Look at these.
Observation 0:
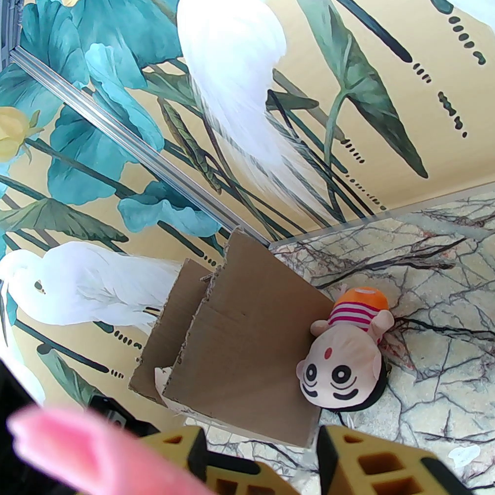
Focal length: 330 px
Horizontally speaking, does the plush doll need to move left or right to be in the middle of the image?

left

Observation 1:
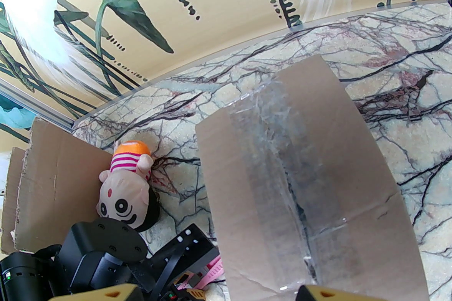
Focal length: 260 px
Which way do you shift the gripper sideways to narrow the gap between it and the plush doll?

left

